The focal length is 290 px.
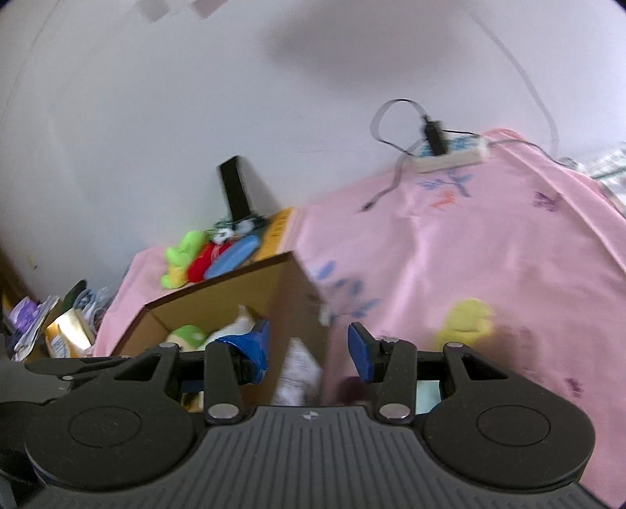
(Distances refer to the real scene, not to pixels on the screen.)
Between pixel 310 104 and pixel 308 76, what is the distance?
67 mm

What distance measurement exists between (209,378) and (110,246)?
3.731ft

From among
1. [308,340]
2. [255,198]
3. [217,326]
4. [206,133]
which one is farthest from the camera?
[255,198]

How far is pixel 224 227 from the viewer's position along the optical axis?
71.8 cm

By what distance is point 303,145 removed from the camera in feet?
2.16

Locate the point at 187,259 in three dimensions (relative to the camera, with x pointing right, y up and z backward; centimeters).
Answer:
(-33.3, -1.3, -72.7)

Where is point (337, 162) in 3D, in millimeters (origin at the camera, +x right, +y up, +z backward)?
(59, 221, -673)

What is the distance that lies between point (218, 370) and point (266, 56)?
0.67m

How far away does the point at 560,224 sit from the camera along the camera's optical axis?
271 millimetres

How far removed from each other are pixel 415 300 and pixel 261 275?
0.19 m

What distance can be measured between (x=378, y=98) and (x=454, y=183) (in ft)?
0.86

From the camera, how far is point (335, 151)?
0.66m

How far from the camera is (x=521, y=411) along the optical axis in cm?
4.7

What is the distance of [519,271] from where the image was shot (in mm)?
265

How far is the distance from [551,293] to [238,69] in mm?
714

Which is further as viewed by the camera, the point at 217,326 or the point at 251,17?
the point at 251,17

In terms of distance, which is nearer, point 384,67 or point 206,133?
point 384,67

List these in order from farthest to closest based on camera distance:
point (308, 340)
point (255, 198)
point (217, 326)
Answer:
point (255, 198), point (217, 326), point (308, 340)

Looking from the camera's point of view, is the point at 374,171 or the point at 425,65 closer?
the point at 425,65

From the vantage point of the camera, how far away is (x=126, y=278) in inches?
31.74

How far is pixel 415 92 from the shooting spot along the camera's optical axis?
55.0 cm

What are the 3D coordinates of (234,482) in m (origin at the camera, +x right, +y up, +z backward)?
(-0.013, -0.038, -0.036)

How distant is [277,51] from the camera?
0.53m
